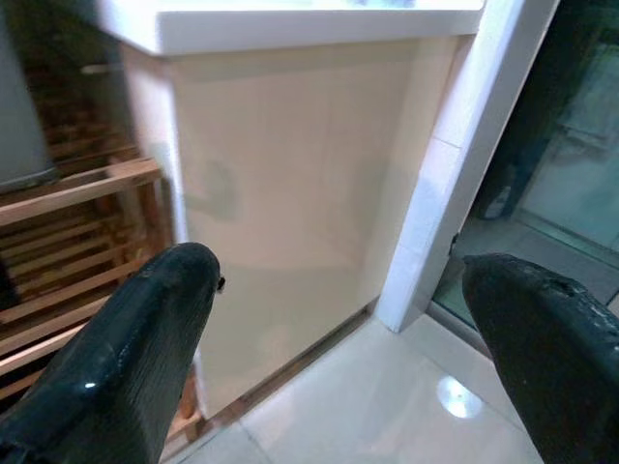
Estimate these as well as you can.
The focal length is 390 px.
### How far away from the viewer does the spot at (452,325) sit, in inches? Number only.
41.9

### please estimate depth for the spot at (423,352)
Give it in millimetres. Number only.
1011

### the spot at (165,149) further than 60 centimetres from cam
No

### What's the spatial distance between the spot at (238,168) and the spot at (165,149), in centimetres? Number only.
8.5

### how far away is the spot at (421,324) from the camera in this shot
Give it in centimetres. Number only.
107.9

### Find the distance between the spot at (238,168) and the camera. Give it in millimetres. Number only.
467

